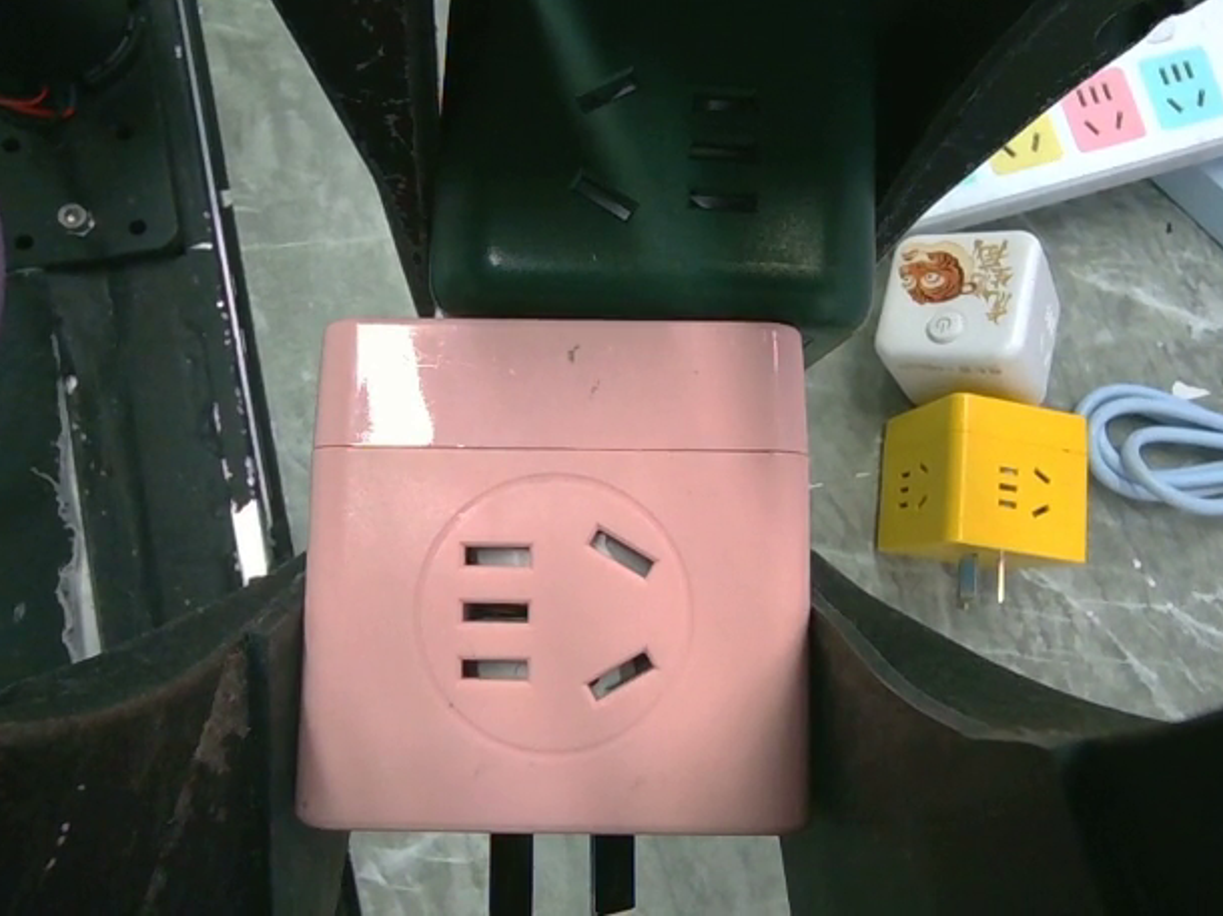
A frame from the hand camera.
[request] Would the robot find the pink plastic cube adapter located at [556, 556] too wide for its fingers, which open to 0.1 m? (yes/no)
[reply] No
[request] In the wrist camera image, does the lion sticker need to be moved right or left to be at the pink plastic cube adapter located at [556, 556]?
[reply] left
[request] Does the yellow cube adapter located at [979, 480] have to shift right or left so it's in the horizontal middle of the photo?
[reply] left
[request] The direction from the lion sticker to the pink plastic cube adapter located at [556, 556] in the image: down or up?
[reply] down
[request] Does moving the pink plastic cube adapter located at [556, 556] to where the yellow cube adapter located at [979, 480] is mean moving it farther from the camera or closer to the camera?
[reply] farther
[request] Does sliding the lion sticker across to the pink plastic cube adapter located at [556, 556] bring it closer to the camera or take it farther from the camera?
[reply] closer
